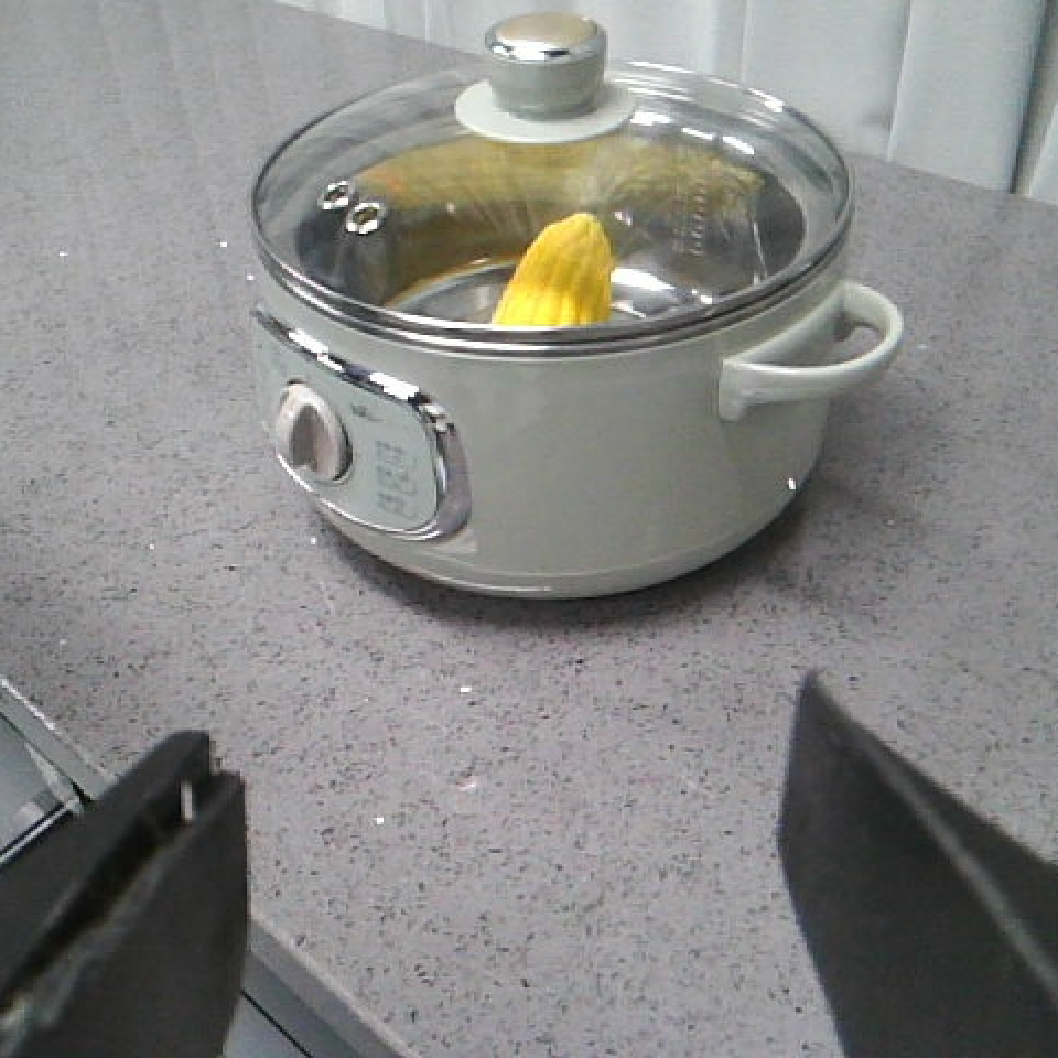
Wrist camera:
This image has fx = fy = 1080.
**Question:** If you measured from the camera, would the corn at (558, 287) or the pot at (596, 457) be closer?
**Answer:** The pot

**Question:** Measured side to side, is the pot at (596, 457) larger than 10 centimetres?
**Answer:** Yes

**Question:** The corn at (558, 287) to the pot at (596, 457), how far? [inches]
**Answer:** 4.8 inches

